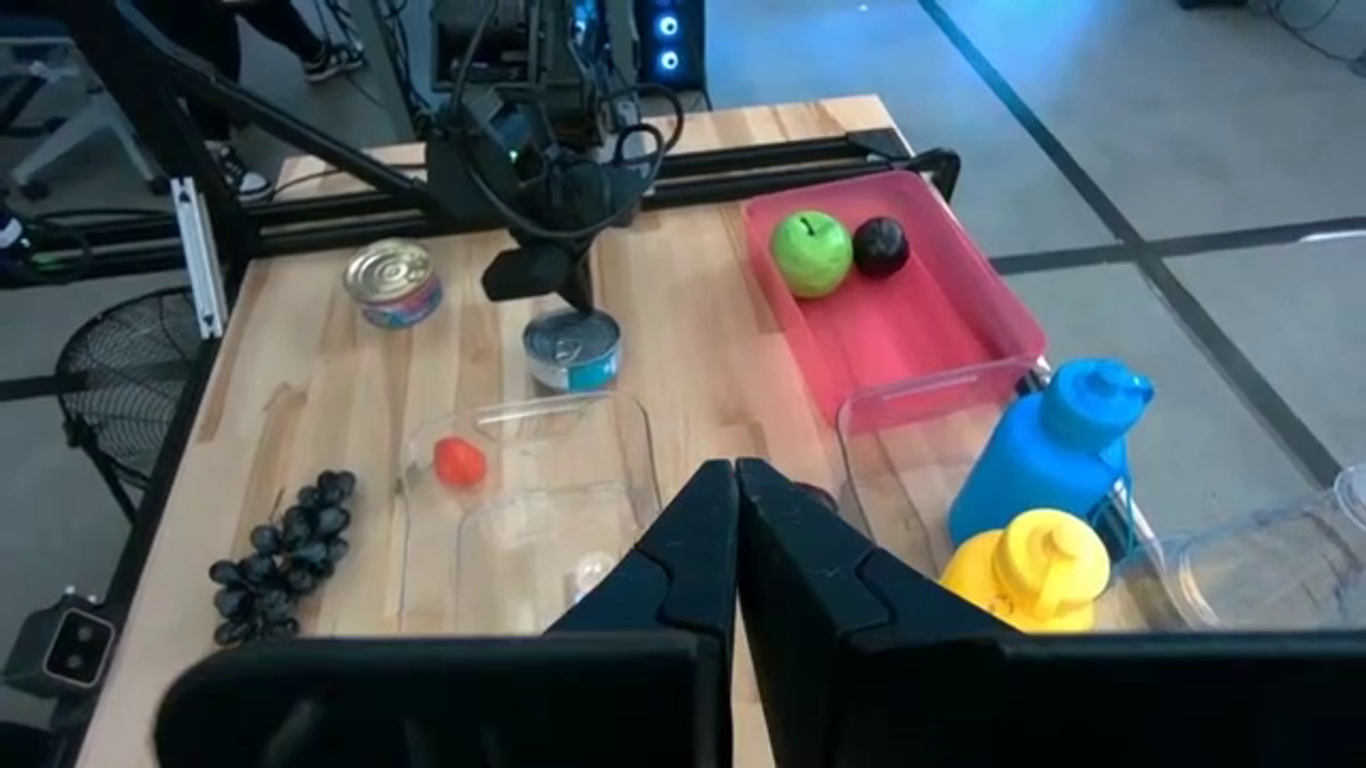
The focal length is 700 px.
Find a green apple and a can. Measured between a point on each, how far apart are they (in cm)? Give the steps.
Green apple: at (814, 244), depth ≈ 63.5 cm
Can: at (391, 278), depth ≈ 65.6 cm
Offset in the image plane ≈ 39.6 cm
Depth offset = 65.6 - 63.5 = 2.1 cm
Total distance = sqrt(offset in the image plane^2 + depth offset^2) = sqrt(39.6^2 + 2.1^2) = 39.7 cm
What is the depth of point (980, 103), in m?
2.523
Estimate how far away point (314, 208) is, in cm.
76.8
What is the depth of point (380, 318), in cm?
66.4
